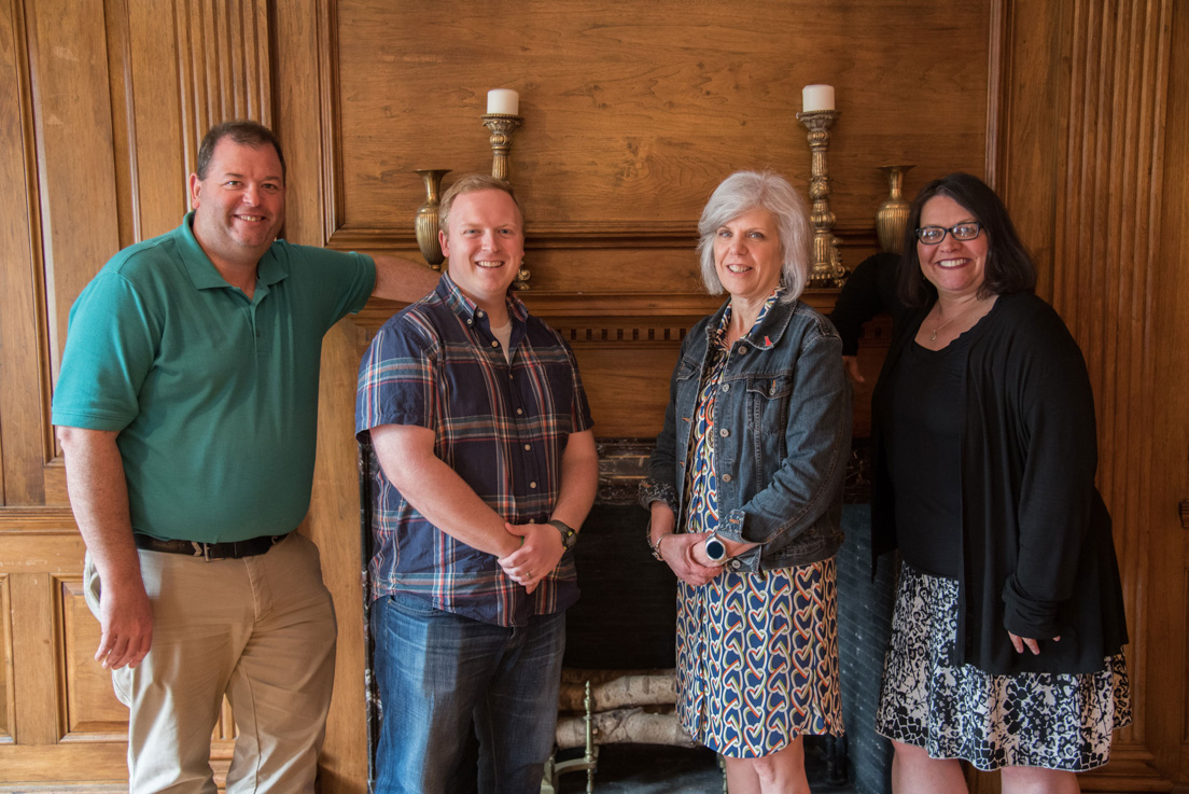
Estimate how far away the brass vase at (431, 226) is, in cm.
212.7
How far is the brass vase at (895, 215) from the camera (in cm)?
215.4
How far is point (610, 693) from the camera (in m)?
2.49
